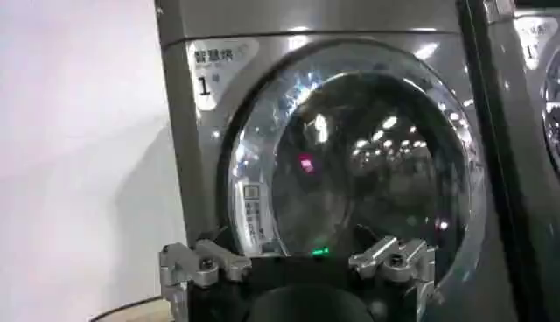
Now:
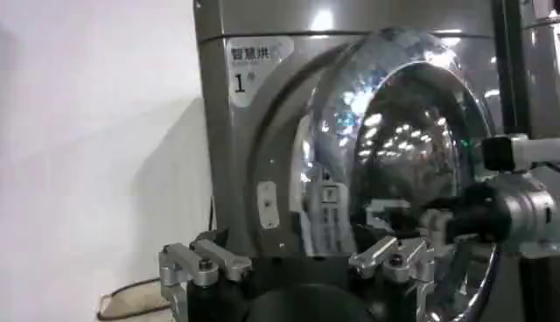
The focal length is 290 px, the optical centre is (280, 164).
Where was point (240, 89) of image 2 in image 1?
[205, 92]
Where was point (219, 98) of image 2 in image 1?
[184, 103]
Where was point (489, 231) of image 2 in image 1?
moved
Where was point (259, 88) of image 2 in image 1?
[225, 90]
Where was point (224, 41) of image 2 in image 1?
[187, 44]
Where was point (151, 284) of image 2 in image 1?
[136, 307]
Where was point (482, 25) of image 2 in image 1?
[449, 23]
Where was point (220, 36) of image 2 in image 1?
[182, 39]
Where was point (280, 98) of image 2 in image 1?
[247, 99]
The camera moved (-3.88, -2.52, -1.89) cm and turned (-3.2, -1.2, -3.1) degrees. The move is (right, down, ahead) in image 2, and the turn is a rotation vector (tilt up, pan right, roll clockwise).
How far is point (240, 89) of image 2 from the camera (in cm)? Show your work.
Match in image 1: (205, 92)
Lens distortion: small
Without the rotation = (205, 92) rotated by (3.2, 1.2, 3.1) degrees = (215, 71)
Parallax in x = 215 - 240 = -25 px
Pixels from centre = 215 - 280 = -65 px
Depth = (focal length × move right - pixels from centre × move ahead) / parallax = (290 × (-3.88) - (-65) × (-1.89)) / (-25) = (-1125.2 - 122.85) / (-25) = -1248.05 / (-25) = 49.9 cm
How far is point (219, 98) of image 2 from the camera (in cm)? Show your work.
Match in image 1: (184, 103)
Lens distortion: small
Without the rotation = (184, 103) rotated by (3.2, 1.2, 3.1) degrees = (193, 81)
Parallax in x = 193 - 219 = -26 px
Pixels from centre = 193 - 280 = -87 px
Depth = (focal length × move right - pixels from centre × move ahead) / parallax = (290 × (-3.88) - (-87) × (-1.89)) / (-26) = (-1125.2 - 164.43) / (-26) = -1289.63 / (-26) = 49.6 cm
